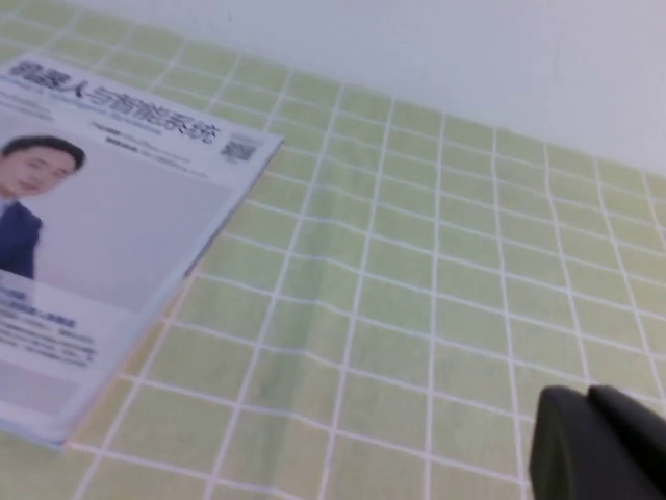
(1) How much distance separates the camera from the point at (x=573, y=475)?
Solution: approximately 8.7 cm
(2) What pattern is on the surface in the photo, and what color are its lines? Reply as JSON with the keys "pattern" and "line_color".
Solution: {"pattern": "grid", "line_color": "white"}
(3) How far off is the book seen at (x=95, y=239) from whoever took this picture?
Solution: approximately 36.8 cm
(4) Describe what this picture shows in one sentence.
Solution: A magazine with Chinese text and a man in a dark suit on its cover lies on a green checked surface, with part of a dark object at the lower right edge.
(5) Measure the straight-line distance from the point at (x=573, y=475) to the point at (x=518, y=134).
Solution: approximately 56.0 cm
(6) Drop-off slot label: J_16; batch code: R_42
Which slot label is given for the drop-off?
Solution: Slot J_16
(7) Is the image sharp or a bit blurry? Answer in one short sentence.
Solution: The image is a bit blurry, with soft details.
